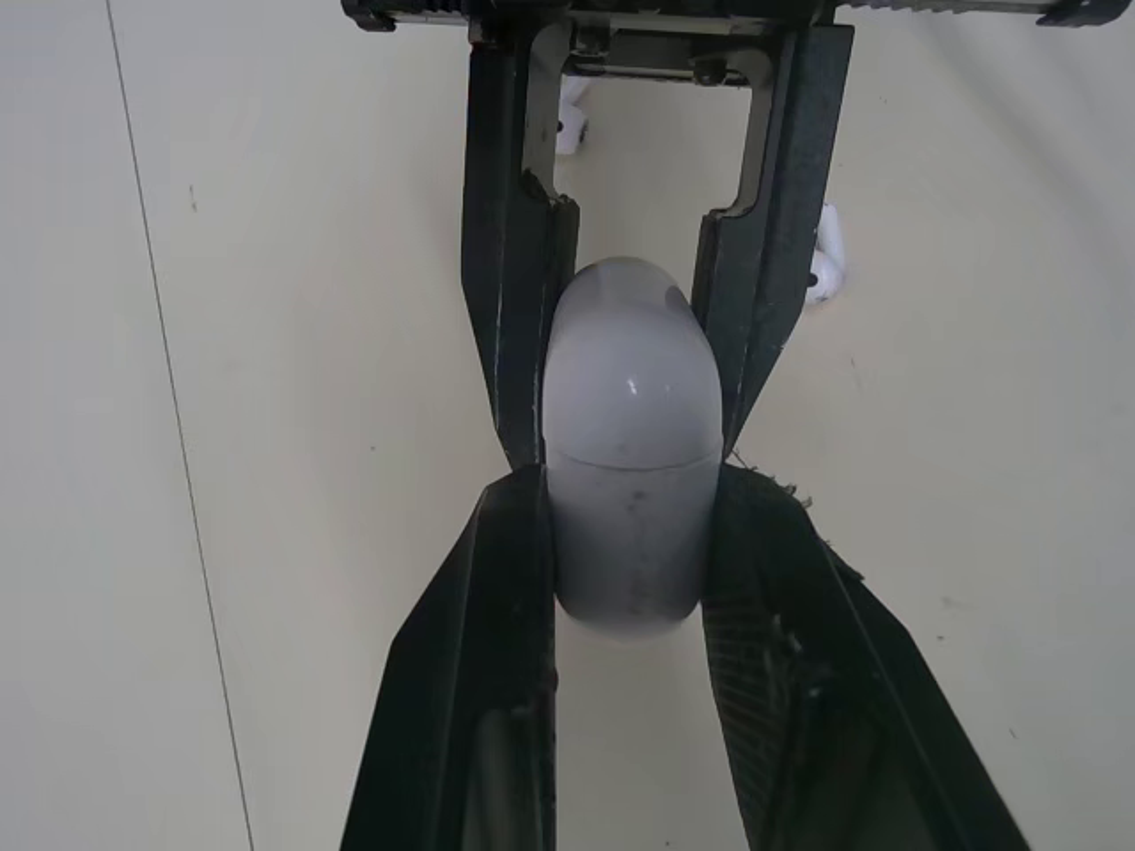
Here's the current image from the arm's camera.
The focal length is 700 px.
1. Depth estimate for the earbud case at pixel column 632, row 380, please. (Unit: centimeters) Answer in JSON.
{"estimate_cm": 7.6}
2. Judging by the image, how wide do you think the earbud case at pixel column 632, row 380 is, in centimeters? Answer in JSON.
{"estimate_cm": 2.1}
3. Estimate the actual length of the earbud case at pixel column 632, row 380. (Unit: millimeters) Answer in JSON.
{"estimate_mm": 47}
